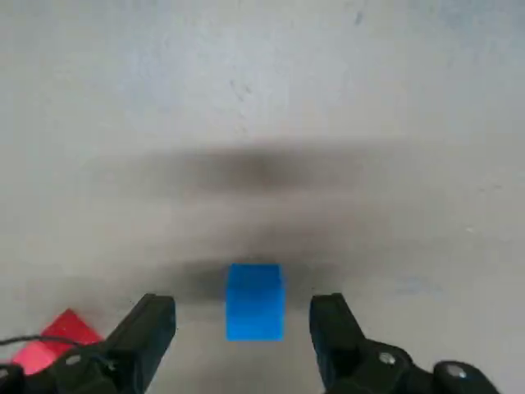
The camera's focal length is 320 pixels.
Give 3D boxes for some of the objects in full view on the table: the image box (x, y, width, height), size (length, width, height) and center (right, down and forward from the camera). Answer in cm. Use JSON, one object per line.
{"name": "blue cube", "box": [226, 263, 59, 78], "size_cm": [3.6, 3.4, 3.5], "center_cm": [-0.5, 6.6, 20.6]}

